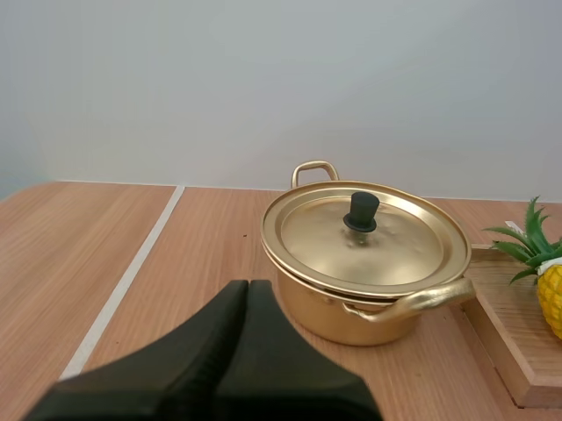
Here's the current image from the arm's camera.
Query: gripper aperture needed for the small black knob? (in centimetres) Roughly is fine.
Result: 2 centimeters.
Query: In this picture, how far from the camera is the pot? (in centimetres) Roughly is fine.
Result: 25 centimeters.
Query: depth from camera for the small black knob
(in centimetres) Roughly is fine.
Result: 27 centimeters.
Query: How much does the small black knob measure along its longest side? (in centimetres) Roughly is fine.
Result: 3 centimeters.
Query: Not the pixel distance, the real one: how far is the small black knob located at x=360, y=211 from the pot located at x=338, y=317? (in centimetres) Roughly is fine.
Result: 8 centimeters.
